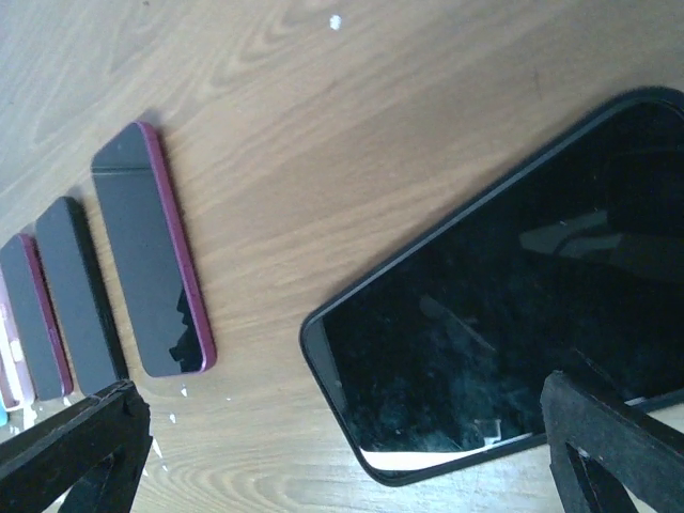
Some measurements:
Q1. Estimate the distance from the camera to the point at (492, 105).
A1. 5.2 inches

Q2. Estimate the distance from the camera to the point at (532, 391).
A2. 5.0 inches

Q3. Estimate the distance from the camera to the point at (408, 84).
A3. 5.8 inches

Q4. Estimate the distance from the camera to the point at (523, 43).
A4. 5.0 inches

